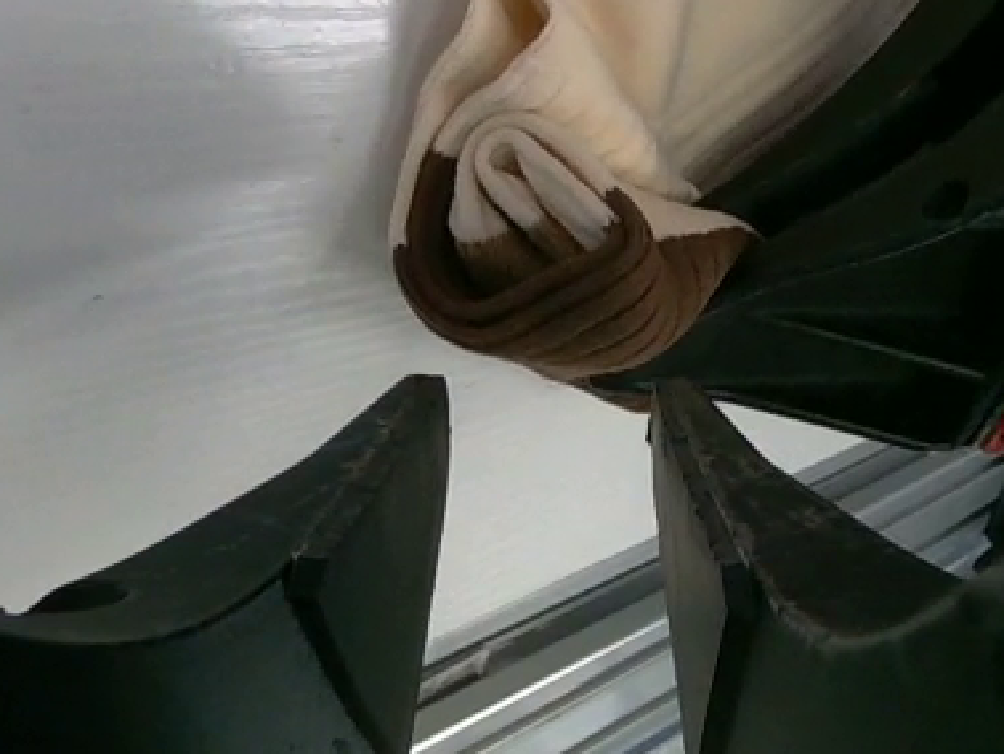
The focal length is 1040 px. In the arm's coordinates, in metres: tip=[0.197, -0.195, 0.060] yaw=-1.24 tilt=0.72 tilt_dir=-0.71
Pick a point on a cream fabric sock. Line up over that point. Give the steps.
Cream fabric sock: at (620, 65)
Where the gripper would land: (393, 262)
Error right in the image ≈ 0.052 m
Error up in the image ≈ 0.023 m
Image right, in the arm's axes = (cos(yaw), sin(yaw)) = (cos(-1.24), sin(-1.24)) = (0.325, -0.946)
Image up, in the arm's axes = (-sin(yaw), cos(yaw)) = (0.946, 0.325)
Move = error right · image right + error up · image up = 0.052 · (0.325, -0.946) + 0.023 · (0.946, 0.325) = (0.039, -0.042) m
Target = tip + move = (0.197, -0.195) + (0.039, -0.042) = (0.236, -0.237) m
Distance to move = √(0.039² + (-0.042)²) = 0.057 m
Lined up to begin with (within 0.02 m)? 0.057 ≥ 0.02, so no
